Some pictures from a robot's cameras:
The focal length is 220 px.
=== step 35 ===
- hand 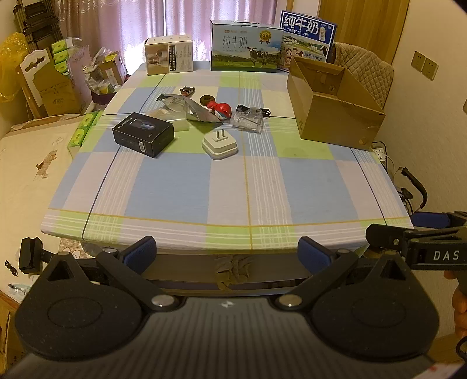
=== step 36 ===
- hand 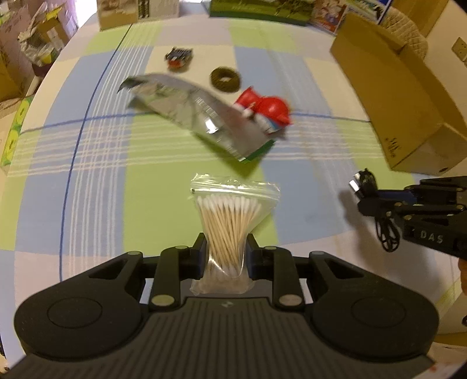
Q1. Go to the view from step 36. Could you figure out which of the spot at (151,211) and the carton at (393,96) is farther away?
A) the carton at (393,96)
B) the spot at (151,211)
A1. A)

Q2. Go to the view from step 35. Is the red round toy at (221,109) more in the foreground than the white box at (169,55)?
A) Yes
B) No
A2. A)

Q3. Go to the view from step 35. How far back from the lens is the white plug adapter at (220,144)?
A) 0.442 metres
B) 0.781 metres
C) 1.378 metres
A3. A)

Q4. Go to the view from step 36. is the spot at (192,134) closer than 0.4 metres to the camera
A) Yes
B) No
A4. A)

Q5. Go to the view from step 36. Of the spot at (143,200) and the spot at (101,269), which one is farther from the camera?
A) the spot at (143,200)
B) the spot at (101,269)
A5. A)

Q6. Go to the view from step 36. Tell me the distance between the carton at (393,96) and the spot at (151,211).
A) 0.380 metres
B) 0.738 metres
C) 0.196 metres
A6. A)

